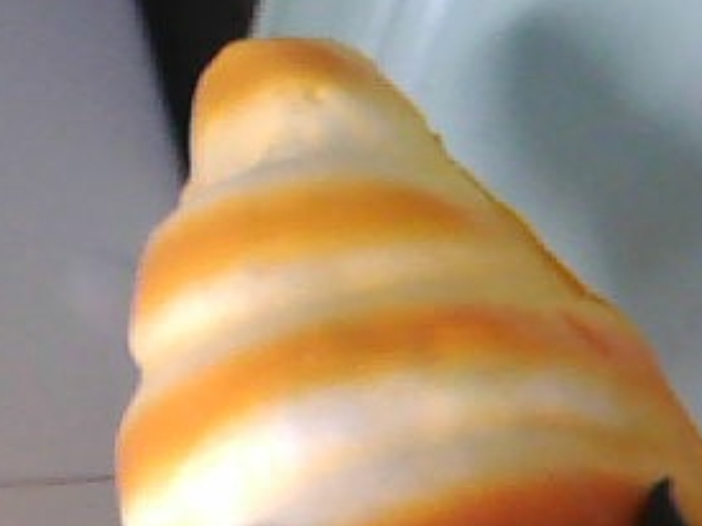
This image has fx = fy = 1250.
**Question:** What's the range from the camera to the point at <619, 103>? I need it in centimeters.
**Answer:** 21.8 cm.

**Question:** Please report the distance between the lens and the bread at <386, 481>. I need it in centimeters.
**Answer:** 10.5 cm.

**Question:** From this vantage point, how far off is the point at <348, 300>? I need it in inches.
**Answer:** 4.6 in.

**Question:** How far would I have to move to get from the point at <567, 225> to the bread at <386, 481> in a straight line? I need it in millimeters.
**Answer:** 127 mm.

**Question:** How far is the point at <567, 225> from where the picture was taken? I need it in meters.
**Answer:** 0.224 m.

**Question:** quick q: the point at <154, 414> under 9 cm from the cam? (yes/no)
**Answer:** No.

